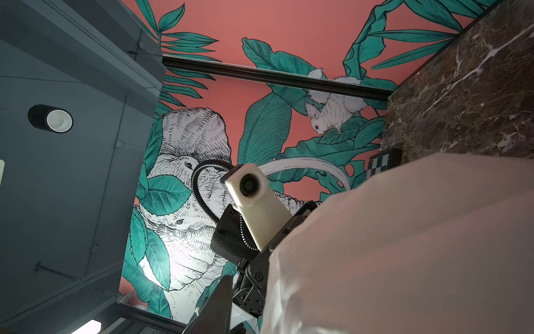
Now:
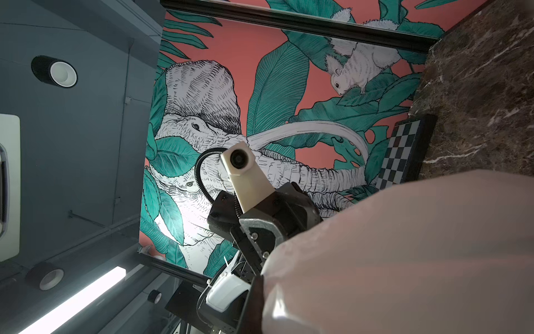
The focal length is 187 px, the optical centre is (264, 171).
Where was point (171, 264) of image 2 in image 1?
[153, 315]
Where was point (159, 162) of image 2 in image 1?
[149, 201]
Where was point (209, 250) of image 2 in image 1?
[197, 294]
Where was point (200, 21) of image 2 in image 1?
[197, 76]
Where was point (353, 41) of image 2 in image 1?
[326, 92]
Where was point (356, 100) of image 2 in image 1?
[334, 139]
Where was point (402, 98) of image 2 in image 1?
[372, 136]
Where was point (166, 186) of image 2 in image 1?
[155, 225]
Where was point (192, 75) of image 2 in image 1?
[187, 120]
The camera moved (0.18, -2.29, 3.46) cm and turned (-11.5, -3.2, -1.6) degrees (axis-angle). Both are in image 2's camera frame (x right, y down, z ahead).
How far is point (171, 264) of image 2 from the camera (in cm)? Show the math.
Same point in image 1: (153, 315)
Lens distortion: small, but non-square pixels can throw off triangulation
Depth by eye ≈ 85.4 cm
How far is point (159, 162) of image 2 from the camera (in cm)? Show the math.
Same point in image 1: (149, 201)
Lens distortion: small
With the camera's turn undone = (149, 201) rotated by (11.5, 3.2, 1.6) degrees = (164, 160)
Disparity in x = 164 − 159 = 5 px, too small to triangulate
Depth by eye ≈ 79.4 cm
